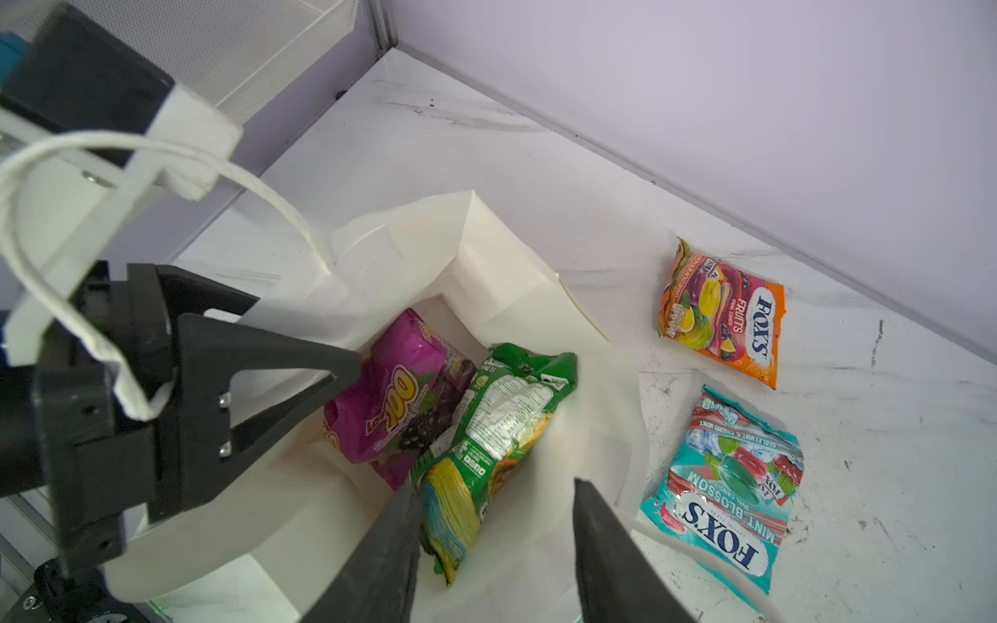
**Question:** To slide the teal packet near (722, 502) away from the centre of the photo, which side of it should I push, left or right?
a) left
b) right
**Answer:** a

**Question:** Excluding the object nearer the left edge of the view, which one remains, the green packet near (521, 386) or the teal packet near (722, 502)?
a) the green packet
b) the teal packet
**Answer:** b

